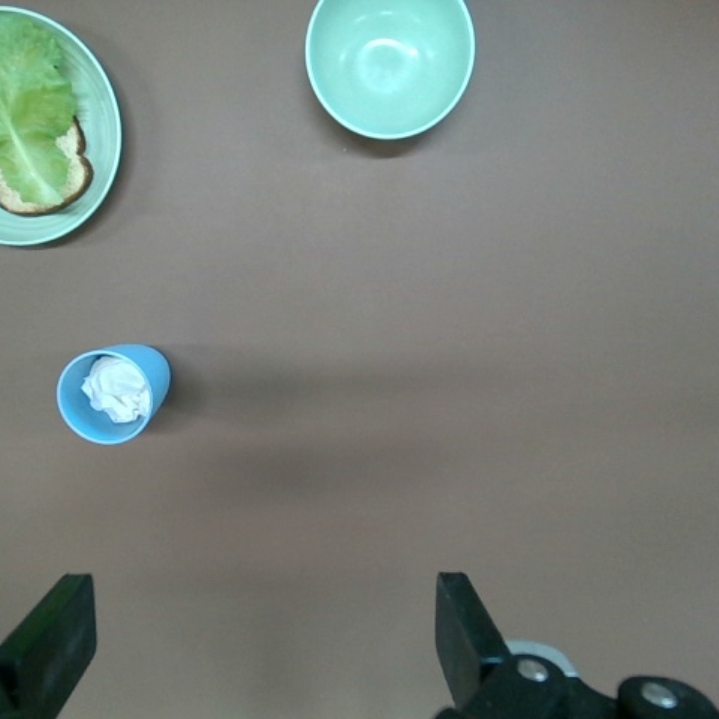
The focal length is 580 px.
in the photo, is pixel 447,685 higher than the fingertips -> No.
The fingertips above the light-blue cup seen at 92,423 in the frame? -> No.
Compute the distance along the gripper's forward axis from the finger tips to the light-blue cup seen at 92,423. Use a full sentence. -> Along the gripper's pointing direction, the light-blue cup seen at 92,423 lies ahead of the fingertips by 33.6 cm.
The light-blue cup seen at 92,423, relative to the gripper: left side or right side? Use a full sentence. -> To grasp the light-blue cup seen at 92,423, the jaws have to slide left.
